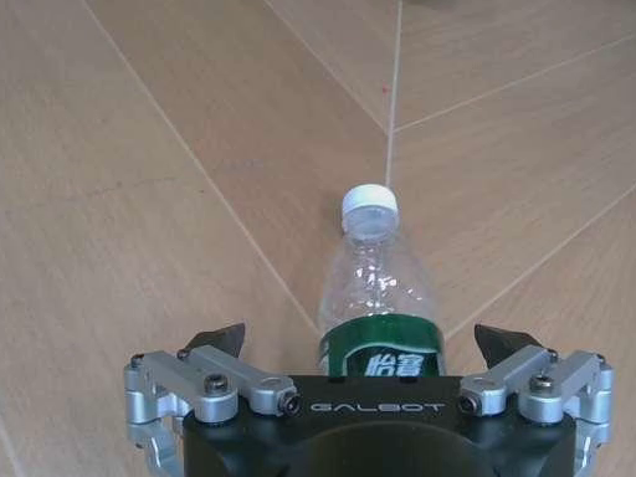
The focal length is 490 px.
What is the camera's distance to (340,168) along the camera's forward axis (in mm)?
351

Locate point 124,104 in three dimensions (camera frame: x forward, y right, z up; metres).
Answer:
(0.332, -0.132, 0.092)

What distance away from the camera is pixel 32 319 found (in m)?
0.252

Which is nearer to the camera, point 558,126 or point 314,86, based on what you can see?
point 314,86

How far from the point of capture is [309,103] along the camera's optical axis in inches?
14.87

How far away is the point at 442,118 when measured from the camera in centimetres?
40.8

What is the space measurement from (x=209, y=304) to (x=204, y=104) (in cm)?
15.4

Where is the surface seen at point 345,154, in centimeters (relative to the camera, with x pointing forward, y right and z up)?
(36.0, 2.0, 6.3)

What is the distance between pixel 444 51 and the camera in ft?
1.507

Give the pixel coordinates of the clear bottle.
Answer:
[374, 281]

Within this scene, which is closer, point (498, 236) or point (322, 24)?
point (498, 236)

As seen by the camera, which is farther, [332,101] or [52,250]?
[332,101]

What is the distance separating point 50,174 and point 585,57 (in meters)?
0.545

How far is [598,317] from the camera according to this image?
1.106 ft

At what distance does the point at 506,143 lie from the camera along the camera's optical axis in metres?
0.413

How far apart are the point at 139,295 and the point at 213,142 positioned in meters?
0.119

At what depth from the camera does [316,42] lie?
41.7 cm

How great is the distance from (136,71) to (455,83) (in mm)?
273
